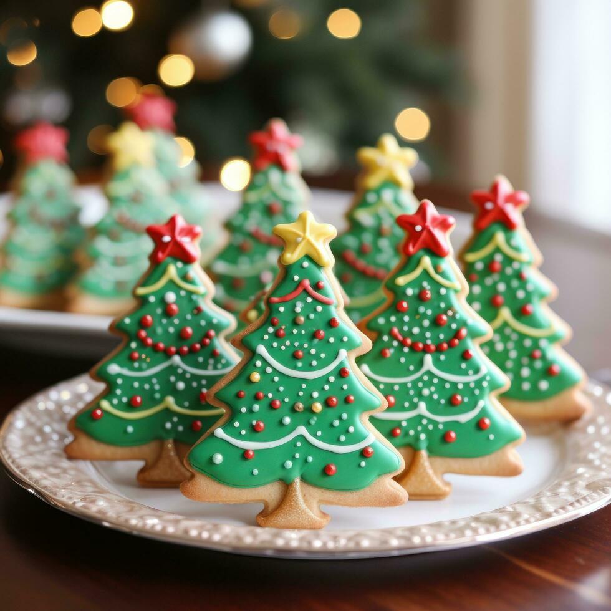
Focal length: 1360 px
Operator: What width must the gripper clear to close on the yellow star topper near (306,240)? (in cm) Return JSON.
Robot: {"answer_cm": 1.9}
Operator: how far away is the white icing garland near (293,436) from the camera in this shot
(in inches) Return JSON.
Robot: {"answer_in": 17.6}
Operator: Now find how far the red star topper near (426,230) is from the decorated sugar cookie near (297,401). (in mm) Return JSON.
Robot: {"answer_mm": 76}
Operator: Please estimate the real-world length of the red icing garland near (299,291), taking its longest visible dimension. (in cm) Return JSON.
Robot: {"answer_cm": 2.1}
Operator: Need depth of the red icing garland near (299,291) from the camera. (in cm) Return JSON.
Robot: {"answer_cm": 44.9}
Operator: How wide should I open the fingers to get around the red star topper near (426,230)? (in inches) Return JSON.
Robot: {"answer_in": 0.7}
